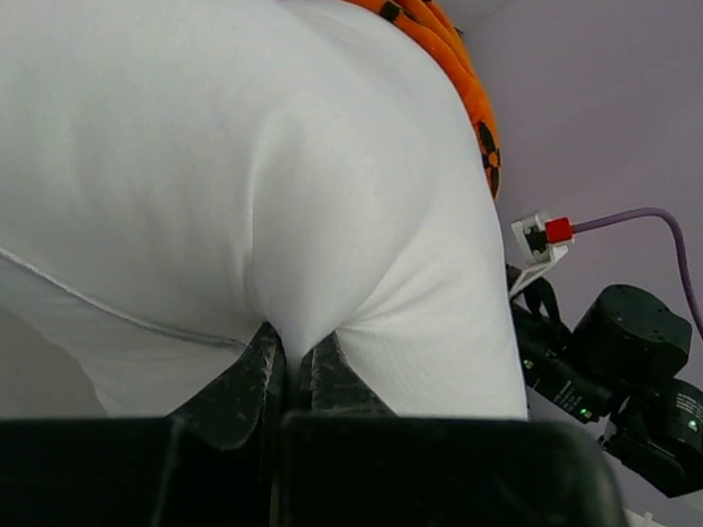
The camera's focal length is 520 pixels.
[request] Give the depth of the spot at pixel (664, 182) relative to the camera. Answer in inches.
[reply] 29.9 in
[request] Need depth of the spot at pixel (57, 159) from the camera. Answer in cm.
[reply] 12.7 cm
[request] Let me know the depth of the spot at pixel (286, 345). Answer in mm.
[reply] 128 mm
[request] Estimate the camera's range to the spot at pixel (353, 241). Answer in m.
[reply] 0.127 m
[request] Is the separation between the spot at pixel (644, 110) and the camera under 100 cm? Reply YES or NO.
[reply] YES
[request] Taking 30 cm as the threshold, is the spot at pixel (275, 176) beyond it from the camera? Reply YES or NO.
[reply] NO
